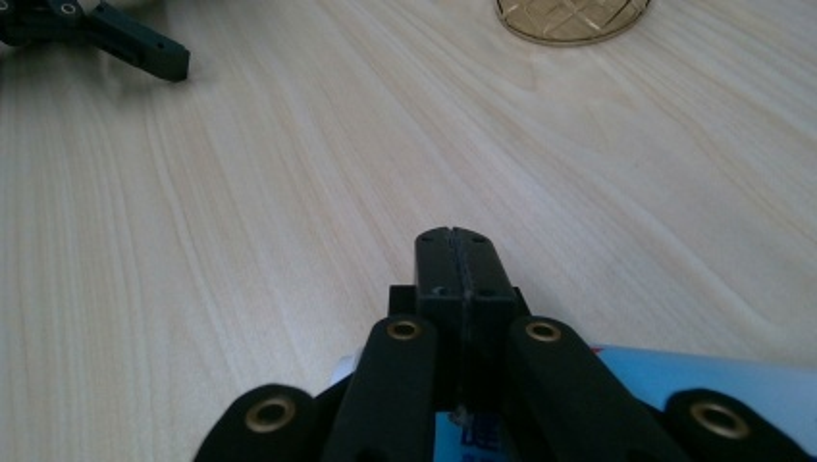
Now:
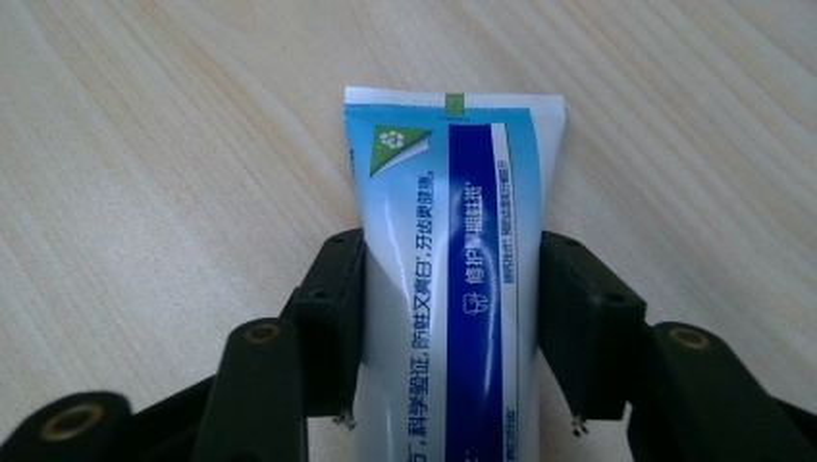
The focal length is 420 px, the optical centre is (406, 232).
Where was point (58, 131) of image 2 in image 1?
[450, 218]
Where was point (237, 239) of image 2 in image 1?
[616, 319]
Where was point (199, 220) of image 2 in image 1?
[576, 298]
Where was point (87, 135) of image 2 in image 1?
[473, 222]
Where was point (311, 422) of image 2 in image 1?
on the gripper
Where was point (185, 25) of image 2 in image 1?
[549, 147]
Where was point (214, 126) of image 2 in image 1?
[582, 222]
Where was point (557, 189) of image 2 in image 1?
out of view
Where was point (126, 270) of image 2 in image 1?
hidden
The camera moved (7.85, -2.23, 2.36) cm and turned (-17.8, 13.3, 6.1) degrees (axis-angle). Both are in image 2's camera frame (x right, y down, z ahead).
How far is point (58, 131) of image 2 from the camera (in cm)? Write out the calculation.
Same point in image 1: (450, 218)
Lens distortion: small
With the camera's turn undone = (450, 218) rotated by (17.8, -13.3, -6.1) degrees = (342, 81)
Disparity in x = 342 - 58 = 284 px
Pixels from centre = 342 - 406 = -64 px
Depth = (focal length × move right - pixels from centre × move ahead) / disparity = (420 × 7.85 - (-64) × 2.36) / 284 = (3297 - (-151.04)) / 284 = 3448.04 / 284 = 12.1 cm
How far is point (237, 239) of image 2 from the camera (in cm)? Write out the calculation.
Same point in image 1: (616, 319)
Lens distortion: small
With the camera's turn undone = (616, 319) rotated by (17.8, -13.3, -6.1) degrees = (504, 169)
Disparity in x = 504 - 237 = 267 px
Pixels from centre = 504 - 406 = 98 px
Depth = (focal length × move right - pixels from centre × move ahead) / disparity = (420 × 7.85 - 98 × 2.36) / 267 = (3297 - 231.28) / 267 = 3065.72 / 267 = 11.5 cm
